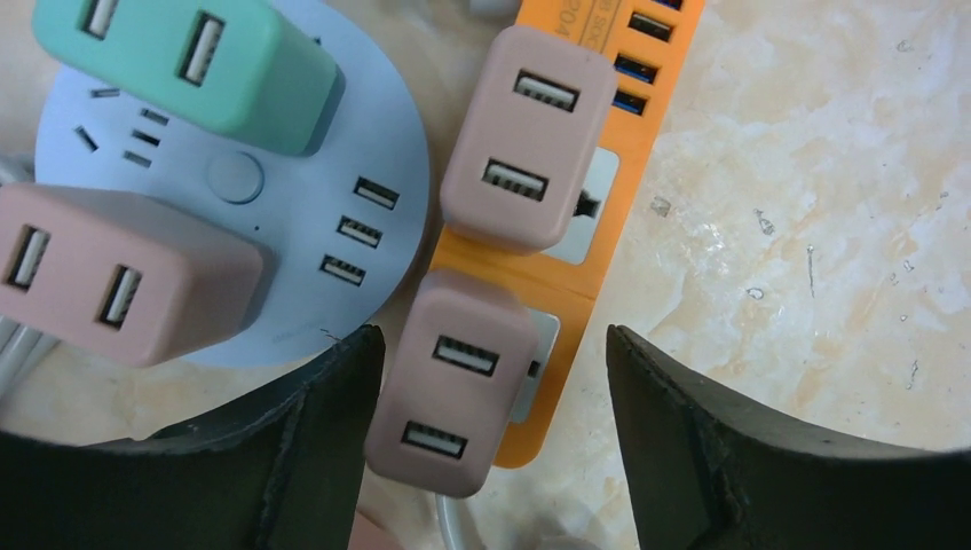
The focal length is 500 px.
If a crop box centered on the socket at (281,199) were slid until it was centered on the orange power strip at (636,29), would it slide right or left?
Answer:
right
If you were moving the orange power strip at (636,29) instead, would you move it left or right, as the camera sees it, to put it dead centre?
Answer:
left
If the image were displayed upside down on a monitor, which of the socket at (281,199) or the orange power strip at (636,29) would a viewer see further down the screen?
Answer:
the orange power strip
